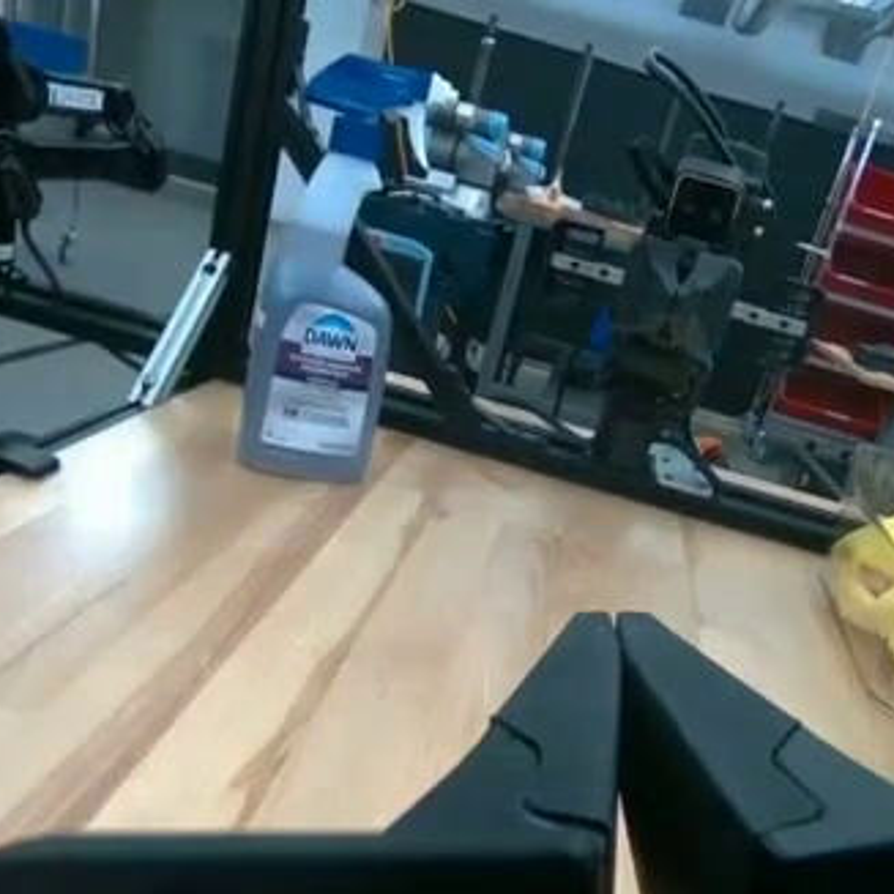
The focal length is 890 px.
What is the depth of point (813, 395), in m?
3.583
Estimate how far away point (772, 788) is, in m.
0.065
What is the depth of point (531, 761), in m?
0.068
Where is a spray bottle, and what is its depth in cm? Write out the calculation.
Location: (321, 340)
Edge pixels: (300, 478), (366, 59)
Size in the image = sqrt((366 - 300)**2 + (478 - 59)**2) = 424 px
Actual size ~ 27.5 cm
Distance = focal length * actual size / size in the image = 890 * 27.5 / 424 = 57.7 cm
